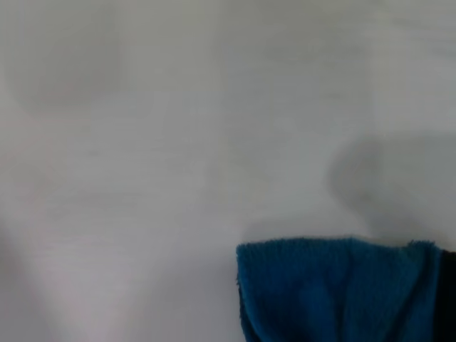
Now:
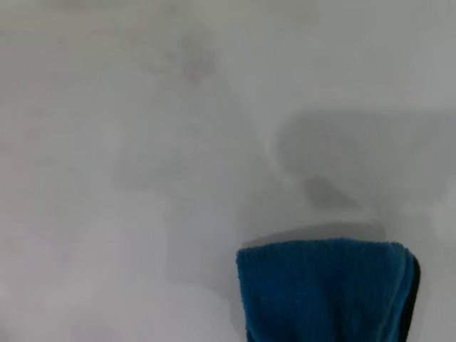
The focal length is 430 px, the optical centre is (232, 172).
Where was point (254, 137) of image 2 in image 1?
out of view
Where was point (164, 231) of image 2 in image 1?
out of view
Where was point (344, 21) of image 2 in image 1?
out of view
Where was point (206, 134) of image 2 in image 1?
out of view
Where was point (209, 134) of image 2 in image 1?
out of view
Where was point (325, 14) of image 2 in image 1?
out of view
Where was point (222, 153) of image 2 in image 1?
out of view
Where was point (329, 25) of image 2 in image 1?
out of view
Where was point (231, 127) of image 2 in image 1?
out of view
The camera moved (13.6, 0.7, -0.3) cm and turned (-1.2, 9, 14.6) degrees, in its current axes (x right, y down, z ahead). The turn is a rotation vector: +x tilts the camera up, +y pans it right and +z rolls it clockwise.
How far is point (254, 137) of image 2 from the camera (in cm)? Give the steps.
Match in image 1: out of view, so can't triangulate
Depth by eye: about 21.9 cm
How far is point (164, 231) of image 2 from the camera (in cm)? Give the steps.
Match in image 1: out of view, so can't triangulate
Depth by eye: about 22.2 cm
